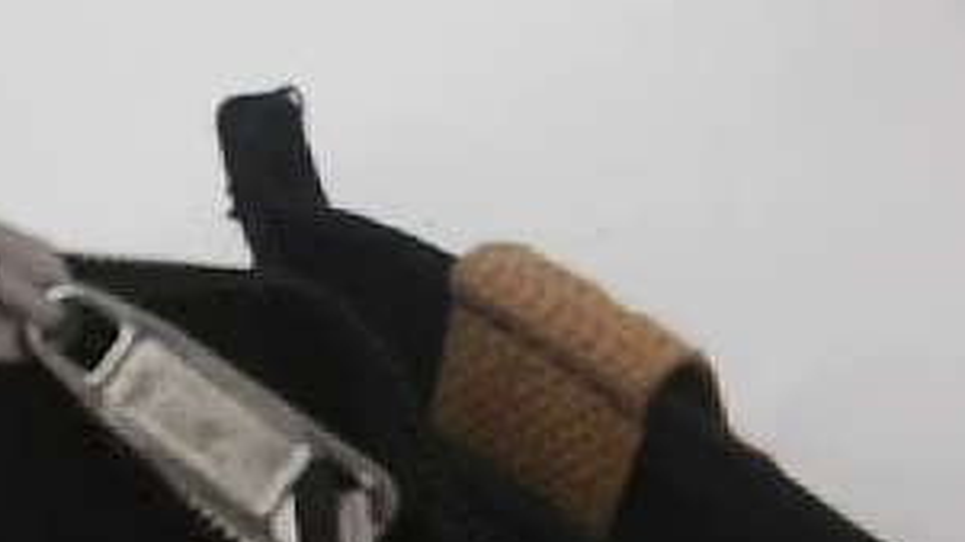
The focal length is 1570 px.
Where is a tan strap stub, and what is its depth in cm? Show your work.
Location: (553, 370)
Edges: (449, 330), (640, 436)
Span in pixels = sqrt((640 - 449)^2 + (436 - 330)^2) = 218 px
True span ≈ 2.6 cm
Depth = focal length * true span / span in pixels = 1570 * 2.6 / 218 = 18.7 cm
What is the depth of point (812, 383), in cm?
35.8
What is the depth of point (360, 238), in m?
0.184
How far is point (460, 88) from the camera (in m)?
0.416
